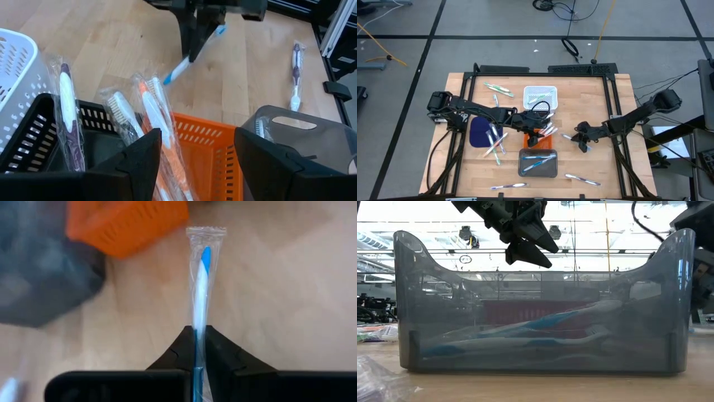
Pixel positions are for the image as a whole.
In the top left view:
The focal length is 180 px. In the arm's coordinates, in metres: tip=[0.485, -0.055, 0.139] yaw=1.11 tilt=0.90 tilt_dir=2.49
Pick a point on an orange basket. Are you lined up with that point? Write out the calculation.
Orange basket: at (206, 139)
Where the gripper would land, going straight down: (171, 162)
Gap right in the image ≈ 0.051 m
Gap up in the image ≈ 0.037 m
Image right, in the arm's axes = (cos(yaw), sin(yaw)) = (cos(1.11), sin(1.11)) = (0.445, 0.896)
Image up, in the arm's axes = (-sin(yaw), cos(yaw)) = (-0.896, 0.445)
Move = gap right × image right + gap up × image up = 0.051 × (0.445, 0.896) + 0.037 × (-0.896, 0.445) = (-0.010, 0.062) m
Target = tip + move = (0.485, -0.055) + (-0.010, 0.062) = (0.475, 0.007) m
Distance to move = √((-0.010)² + 0.062²) = 0.063 m
Lined up (within 0.02 m)? 0.063 ≥ 0.02, so no
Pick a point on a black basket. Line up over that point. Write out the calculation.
Black basket: at (33, 151)
Where the gripper would land, going straight down: (171, 162)
Gap right in the image ≈ -0.138 m
Gap up in the image ≈ 0.011 m
Image right, in the arm's axes = (cos(yaw), sin(yaw)) = (cos(1.11), sin(1.11)) = (0.445, 0.896)
Image up, in the arm's axes = (-sin(yaw), cos(yaw)) = (-0.896, 0.445)
Move = gap right × image right + gap up × image up = -0.138 × (0.445, 0.896) + 0.011 × (-0.896, 0.445) = (-0.071, -0.119) m
Target = tip + move = (0.485, -0.055) + (-0.071, -0.119) = (0.414, -0.174) m
Distance to move = √((-0.071)² + (-0.119)²) = 0.139 m
Lined up to begin with (within 0.02 m)? 0.139 ≥ 0.02, so no
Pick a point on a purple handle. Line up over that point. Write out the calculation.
Purple handle: at (65, 106)
Where the gripper would land, going straight down: (171, 162)
Gap right in the image ≈ -0.107 m
Gap up in the image ≈ 0.046 m
Image right, in the arm's axes = (cos(yaw), sin(yaw)) = (cos(1.11), sin(1.11)) = (0.445, 0.896)
Image up, in the arm's axes = (-sin(yaw), cos(yaw)) = (-0.896, 0.445)
Move = gap right × image right + gap up × image up = -0.107 × (0.445, 0.896) + 0.046 × (-0.896, 0.445) = (-0.089, -0.075) m
Target = tip + move = (0.485, -0.055) + (-0.089, -0.075) = (0.396, -0.130) m
Distance to move = √((-0.089)² + (-0.075)²) = 0.116 m
Lined up to begin with (within 0.02 m)? 0.116 ≥ 0.02, so no
